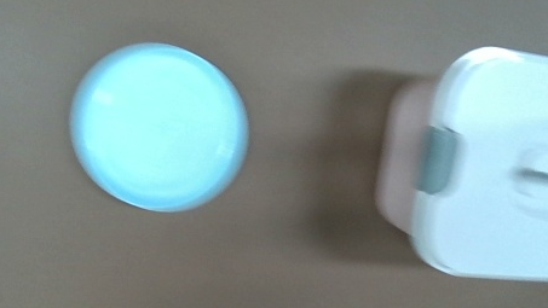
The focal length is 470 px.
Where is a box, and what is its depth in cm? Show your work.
Position in the image: (523, 164)
Opposite edges: (522, 279), (534, 55)
Apparent size = sqrt((534 - 522)^2 + (279 - 55)^2) = 224 px
Physical size ≈ 24.7 cm
Depth = focal length * physical size / apparent size = 470 * 24.7 / 224 = 51.8 cm
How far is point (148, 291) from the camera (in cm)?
58.7
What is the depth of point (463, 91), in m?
0.458
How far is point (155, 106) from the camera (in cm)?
53.7
